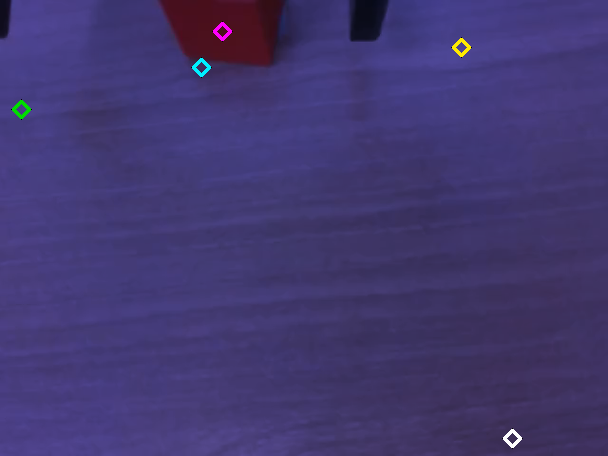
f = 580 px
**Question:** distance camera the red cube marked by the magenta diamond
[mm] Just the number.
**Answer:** 151

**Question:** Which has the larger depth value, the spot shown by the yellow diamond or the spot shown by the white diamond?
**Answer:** spot shown by the yellow diamond

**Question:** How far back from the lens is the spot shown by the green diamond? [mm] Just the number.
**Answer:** 166

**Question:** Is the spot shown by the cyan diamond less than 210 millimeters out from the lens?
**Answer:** Yes.

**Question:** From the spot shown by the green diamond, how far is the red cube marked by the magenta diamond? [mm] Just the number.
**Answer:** 63

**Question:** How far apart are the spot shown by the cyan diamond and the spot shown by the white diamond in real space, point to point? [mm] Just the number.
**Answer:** 123

